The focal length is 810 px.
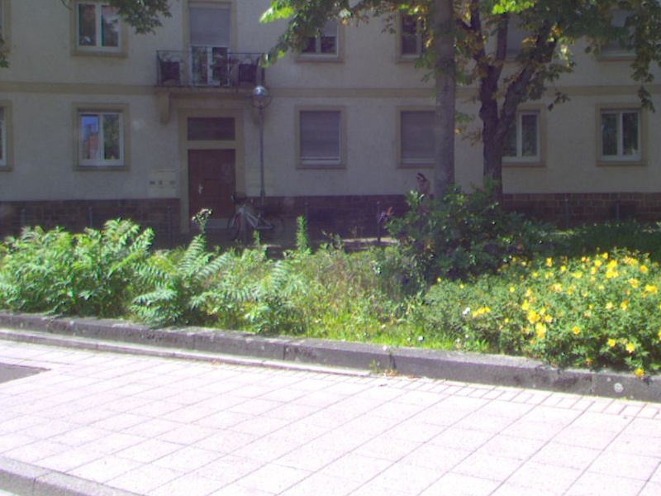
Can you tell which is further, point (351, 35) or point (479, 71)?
point (351, 35)

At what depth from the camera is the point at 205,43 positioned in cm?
2339

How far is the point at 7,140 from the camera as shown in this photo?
2213 centimetres

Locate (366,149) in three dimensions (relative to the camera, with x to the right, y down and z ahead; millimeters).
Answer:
(1100, -2843, 24038)

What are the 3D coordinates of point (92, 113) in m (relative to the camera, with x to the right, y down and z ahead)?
(-6.55, -3.59, 22.69)

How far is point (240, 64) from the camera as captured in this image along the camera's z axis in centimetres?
2329

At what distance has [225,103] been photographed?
2343 cm

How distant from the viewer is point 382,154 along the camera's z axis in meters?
24.1

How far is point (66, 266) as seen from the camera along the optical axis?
28.0ft

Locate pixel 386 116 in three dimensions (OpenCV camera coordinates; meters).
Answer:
(1.69, -3.79, 23.97)

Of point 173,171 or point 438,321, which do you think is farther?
point 173,171

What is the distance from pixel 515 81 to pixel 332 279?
12418 millimetres

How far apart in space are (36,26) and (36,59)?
859 mm

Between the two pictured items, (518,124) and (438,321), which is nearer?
(438,321)

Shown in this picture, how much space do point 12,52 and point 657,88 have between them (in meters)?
18.2

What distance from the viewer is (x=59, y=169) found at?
22.5m

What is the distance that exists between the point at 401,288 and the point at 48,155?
17.0 meters

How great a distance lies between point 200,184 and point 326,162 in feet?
12.3

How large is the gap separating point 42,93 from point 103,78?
5.36 feet

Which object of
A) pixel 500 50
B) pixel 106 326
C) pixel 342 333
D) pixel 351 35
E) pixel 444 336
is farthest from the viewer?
pixel 351 35

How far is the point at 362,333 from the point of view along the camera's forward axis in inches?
277

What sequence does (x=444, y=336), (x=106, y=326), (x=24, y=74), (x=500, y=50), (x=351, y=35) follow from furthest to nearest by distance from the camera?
(x=351, y=35), (x=24, y=74), (x=500, y=50), (x=106, y=326), (x=444, y=336)

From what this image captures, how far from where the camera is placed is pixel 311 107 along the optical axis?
23.8 metres
